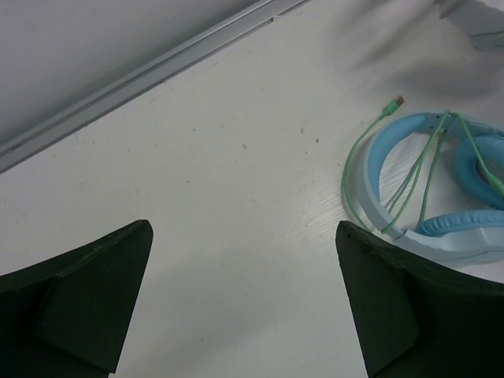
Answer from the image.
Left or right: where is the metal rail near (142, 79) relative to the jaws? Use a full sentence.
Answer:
Aligning the TCP with the metal rail near (142, 79) requires a shift to the left.
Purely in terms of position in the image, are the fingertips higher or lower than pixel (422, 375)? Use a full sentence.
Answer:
In the image, the fingertips appear higher than pixel (422, 375).
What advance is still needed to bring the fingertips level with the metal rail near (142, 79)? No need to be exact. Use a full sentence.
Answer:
The axial distance from the jaws to the metal rail near (142, 79) is 38 centimetres.
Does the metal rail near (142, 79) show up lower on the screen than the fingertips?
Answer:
No.
